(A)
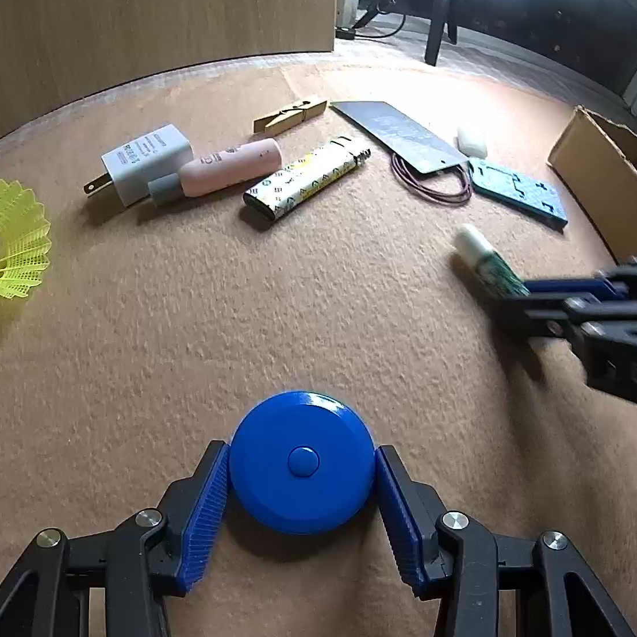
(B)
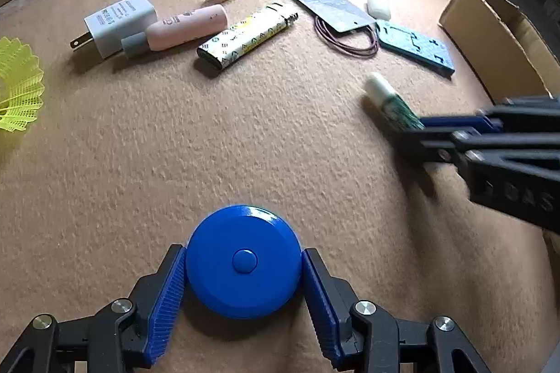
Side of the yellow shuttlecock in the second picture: left.
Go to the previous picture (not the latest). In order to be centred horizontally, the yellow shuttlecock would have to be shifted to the right.
